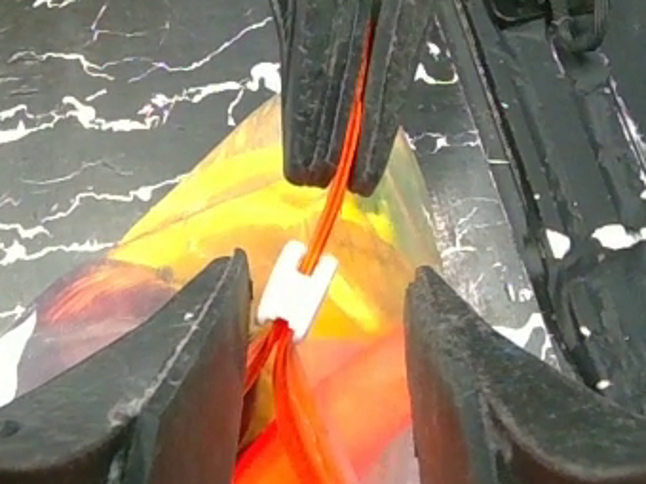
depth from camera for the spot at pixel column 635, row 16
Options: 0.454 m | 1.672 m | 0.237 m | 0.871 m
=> 0.454 m
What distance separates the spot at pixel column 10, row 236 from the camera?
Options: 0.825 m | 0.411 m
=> 0.411 m
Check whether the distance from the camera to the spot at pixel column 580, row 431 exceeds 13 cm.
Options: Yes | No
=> No
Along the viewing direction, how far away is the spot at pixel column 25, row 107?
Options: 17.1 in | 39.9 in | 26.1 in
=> 17.1 in
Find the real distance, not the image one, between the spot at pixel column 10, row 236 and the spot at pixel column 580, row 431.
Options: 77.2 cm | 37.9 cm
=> 37.9 cm
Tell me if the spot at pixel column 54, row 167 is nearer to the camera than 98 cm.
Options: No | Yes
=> Yes
